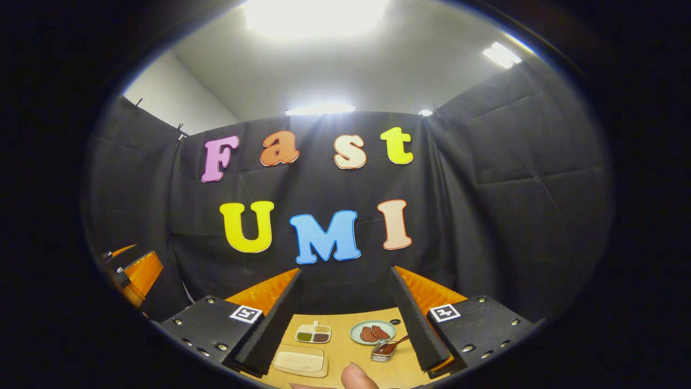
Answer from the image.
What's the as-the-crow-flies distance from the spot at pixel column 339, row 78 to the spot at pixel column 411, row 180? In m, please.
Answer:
Around 2.06 m
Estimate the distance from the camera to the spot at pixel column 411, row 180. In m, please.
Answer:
Around 0.97 m
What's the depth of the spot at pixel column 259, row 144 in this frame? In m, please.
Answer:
Around 0.88 m
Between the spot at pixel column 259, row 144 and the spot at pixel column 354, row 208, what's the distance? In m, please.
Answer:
Around 0.69 m
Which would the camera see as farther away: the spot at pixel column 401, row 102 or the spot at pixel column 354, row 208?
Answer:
The spot at pixel column 401, row 102
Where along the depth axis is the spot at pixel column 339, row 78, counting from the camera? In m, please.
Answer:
Around 1.88 m
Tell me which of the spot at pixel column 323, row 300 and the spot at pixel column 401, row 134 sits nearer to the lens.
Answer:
The spot at pixel column 323, row 300
